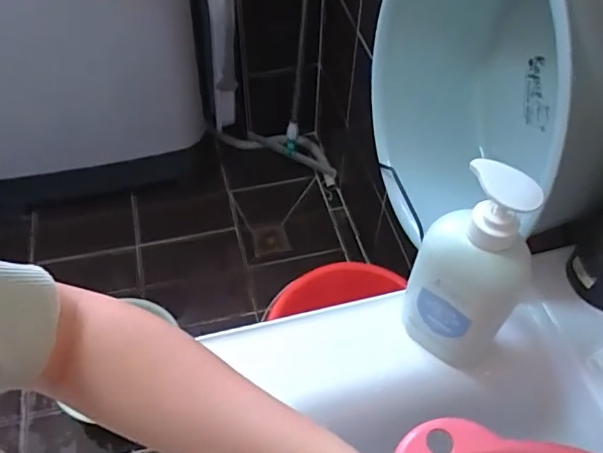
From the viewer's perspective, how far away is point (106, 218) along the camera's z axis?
1695 millimetres

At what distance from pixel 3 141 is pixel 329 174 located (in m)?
1.003

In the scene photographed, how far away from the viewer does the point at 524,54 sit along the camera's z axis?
2.337 ft

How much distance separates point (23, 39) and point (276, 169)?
2.919 feet

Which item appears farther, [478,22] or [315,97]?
[315,97]

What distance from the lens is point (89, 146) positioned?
1634 mm

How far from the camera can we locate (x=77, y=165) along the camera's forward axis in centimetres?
164.4

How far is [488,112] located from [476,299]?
0.438 metres

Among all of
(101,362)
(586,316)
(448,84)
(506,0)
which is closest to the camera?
(101,362)

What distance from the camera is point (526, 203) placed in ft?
1.248

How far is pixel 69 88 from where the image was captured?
4.925 ft

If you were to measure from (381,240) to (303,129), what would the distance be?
1.672 feet

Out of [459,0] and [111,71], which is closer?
[459,0]

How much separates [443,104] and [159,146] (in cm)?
111.4

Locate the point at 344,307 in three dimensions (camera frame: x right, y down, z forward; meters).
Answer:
(0.044, 0.084, 0.568)

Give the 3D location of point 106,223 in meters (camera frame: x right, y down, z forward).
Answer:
(-0.603, -0.010, 1.694)

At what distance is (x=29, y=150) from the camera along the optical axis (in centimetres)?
157.1

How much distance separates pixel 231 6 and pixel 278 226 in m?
0.738

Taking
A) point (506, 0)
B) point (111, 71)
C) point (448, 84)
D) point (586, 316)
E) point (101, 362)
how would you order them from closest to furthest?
point (101, 362)
point (586, 316)
point (506, 0)
point (448, 84)
point (111, 71)

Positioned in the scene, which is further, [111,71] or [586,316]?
[111,71]

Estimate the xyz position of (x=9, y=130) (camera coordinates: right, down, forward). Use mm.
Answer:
(-821, -270, 1539)

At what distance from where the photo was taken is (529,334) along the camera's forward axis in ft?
1.865

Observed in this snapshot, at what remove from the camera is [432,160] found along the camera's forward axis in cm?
88.1
